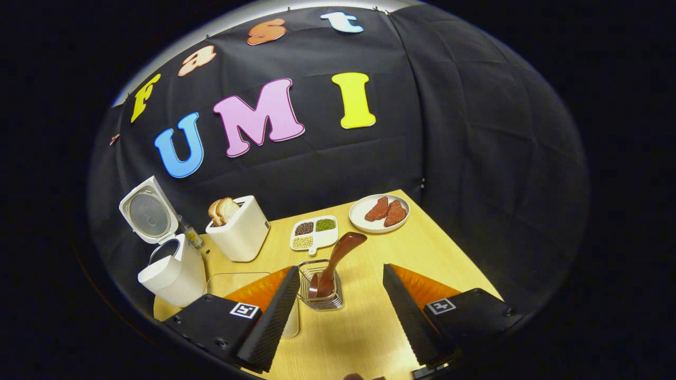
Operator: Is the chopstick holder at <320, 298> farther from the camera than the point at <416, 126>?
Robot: No
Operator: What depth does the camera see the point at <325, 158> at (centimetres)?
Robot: Roughly 70.8 centimetres
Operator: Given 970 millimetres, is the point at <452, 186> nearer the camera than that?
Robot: Yes
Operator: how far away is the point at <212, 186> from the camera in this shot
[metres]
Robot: Roughly 0.637 metres
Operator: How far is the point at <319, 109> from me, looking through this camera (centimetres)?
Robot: Roughly 61.1 centimetres
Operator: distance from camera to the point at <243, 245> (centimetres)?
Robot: Roughly 42.8 centimetres
